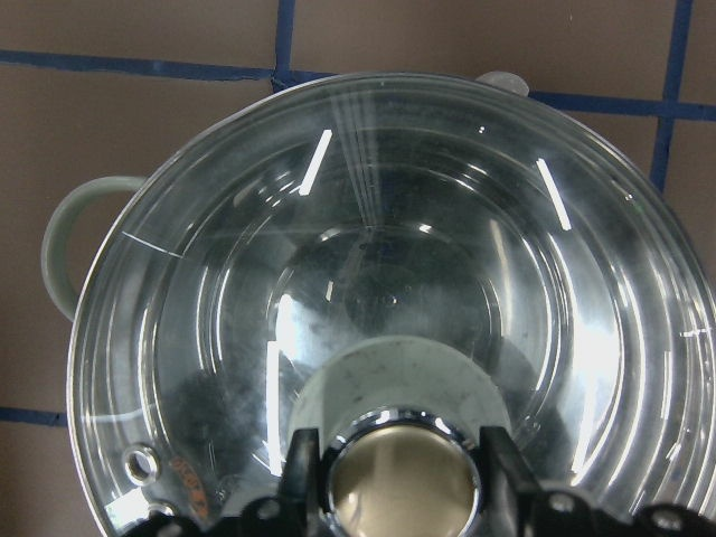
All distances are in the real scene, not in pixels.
**Measure the spot at pixel (357, 500) to the spot at pixel (257, 505), straight line.**
Somewhere around 33 mm.

**When you look at this picture and think about how far things are from the camera, which would you say is nearer, the spot at pixel (357, 500) or the spot at pixel (695, 57)?**
Should be the spot at pixel (357, 500).

**How far would I have to move to get from the spot at pixel (517, 162) to the spot at pixel (648, 94) in a straight line?**
They're about 169 mm apart.

**Depth check: which is nearer the camera, the spot at pixel (648, 94) or the spot at pixel (297, 450)?**
That would be the spot at pixel (297, 450).

**Tell me the distance between the camera and the spot at pixel (257, 505).**
Roughly 111 mm.

**Looking at this photo, what's the depth of the spot at pixel (580, 255)?**
225 mm, roughly.

**Find the real distance, not the image one, between the spot at pixel (695, 57) and the spot at pixel (297, 450).**
It's about 331 mm.

**Compute the depth of the spot at pixel (517, 162) in camera coordinates.**
Approximately 209 mm.

